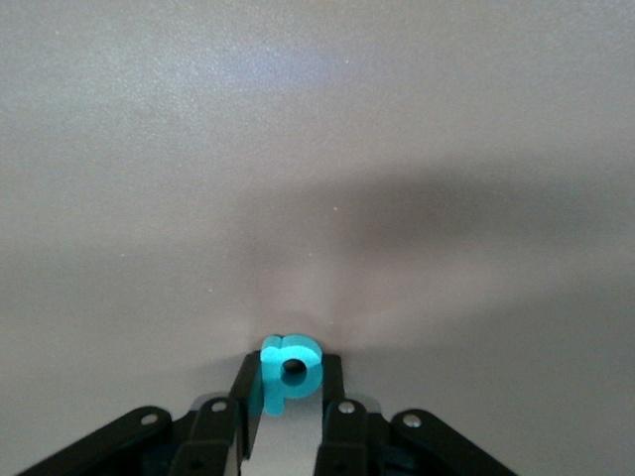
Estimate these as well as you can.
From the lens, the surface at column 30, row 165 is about 14.6 centimeters away.
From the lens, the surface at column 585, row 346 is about 14.5 centimeters away.
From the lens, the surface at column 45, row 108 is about 14.1 centimeters away.
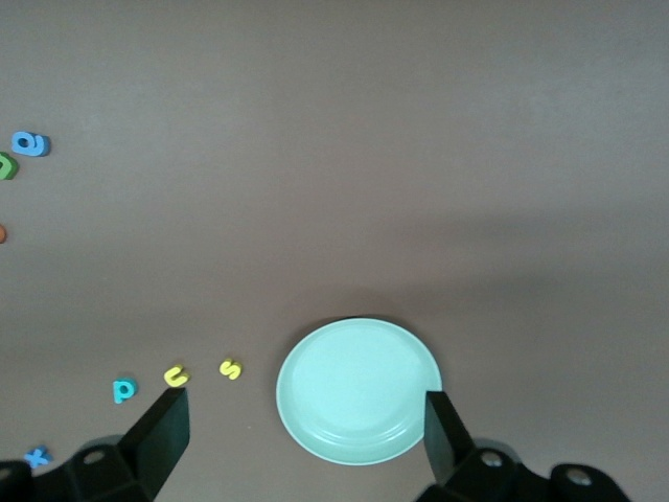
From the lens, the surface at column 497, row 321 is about 48.8 centimeters away.
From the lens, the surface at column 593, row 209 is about 45.9 centimeters away.
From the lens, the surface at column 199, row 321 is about 48.6 centimeters away.
